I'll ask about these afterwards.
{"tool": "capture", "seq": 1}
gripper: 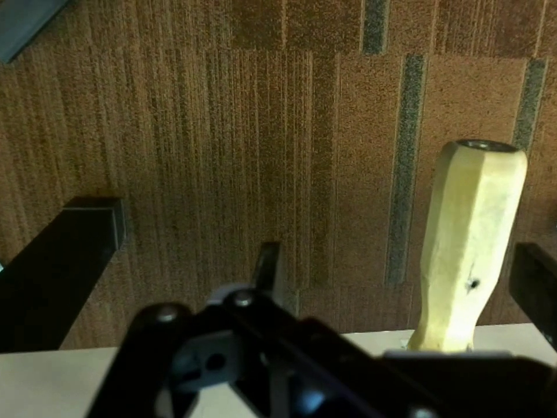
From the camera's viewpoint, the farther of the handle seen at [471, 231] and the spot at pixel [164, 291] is the spot at pixel [164, 291].
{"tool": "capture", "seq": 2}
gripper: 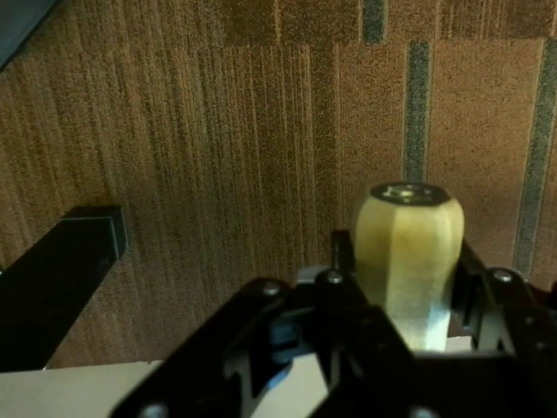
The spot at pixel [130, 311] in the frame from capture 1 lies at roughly 114.8 centimetres from the camera.
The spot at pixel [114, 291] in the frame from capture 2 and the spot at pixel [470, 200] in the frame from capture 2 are 91.6 centimetres apart.
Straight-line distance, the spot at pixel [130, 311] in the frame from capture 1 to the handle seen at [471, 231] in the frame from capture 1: 111.0 centimetres.
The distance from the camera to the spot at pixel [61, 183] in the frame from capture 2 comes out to 98.5 centimetres.
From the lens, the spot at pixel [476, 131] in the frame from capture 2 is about 97.3 centimetres away.
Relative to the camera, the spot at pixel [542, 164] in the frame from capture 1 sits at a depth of 108.9 centimetres.
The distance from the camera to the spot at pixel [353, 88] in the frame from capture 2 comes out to 93.1 centimetres.
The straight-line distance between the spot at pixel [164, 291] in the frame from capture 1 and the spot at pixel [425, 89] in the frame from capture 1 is 82.9 centimetres.
